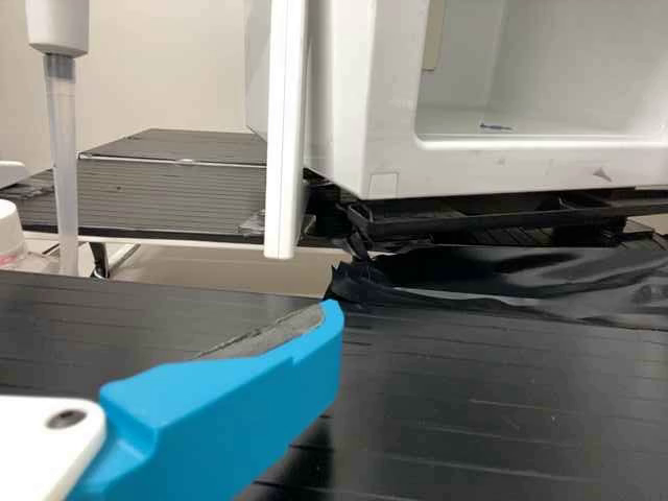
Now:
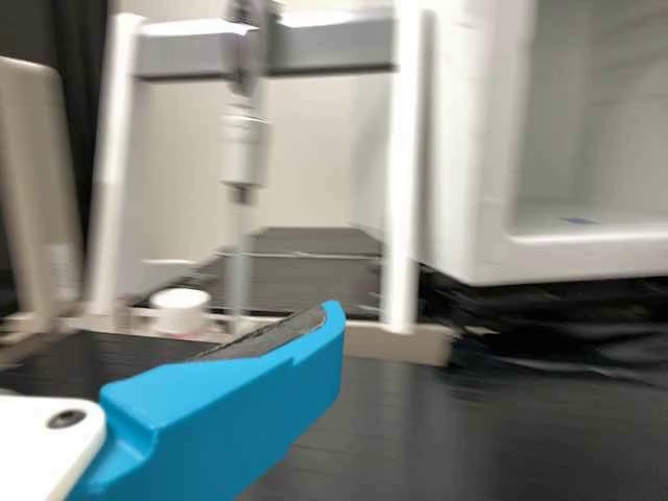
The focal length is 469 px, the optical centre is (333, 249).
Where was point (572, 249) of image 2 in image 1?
[484, 158]
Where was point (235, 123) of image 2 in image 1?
out of view
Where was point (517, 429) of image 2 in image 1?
[401, 378]
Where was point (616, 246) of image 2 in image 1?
[533, 156]
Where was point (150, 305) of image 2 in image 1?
out of view
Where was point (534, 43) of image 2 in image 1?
out of view
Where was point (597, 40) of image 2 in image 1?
out of view
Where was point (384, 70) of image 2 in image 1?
out of view
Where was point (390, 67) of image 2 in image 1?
out of view
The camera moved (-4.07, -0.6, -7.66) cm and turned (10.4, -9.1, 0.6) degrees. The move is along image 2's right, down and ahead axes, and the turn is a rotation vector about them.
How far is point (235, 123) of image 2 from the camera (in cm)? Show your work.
Same point in image 1: out of view, so can't triangulate
Depth by eye ~ 37.8 cm
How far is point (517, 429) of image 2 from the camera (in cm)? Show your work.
Same point in image 1: (401, 378)
Lens distortion: small
Corrected for the turn = (401, 378) rotated by (-10.4, 9.1, -0.6) degrees = (490, 482)
Shift in y = 482 - 429 = 53 px
Pixels from centre = 482 - 249 = 233 px
Depth = (focal length * move down - pixels from centre * move ahead) / shift = (469 * (-0.6) - 233 * (-7.66)) / 53 = (-281.4 - (-1784.78)) / 53 = 1503.38 / 53 = 28.4 cm
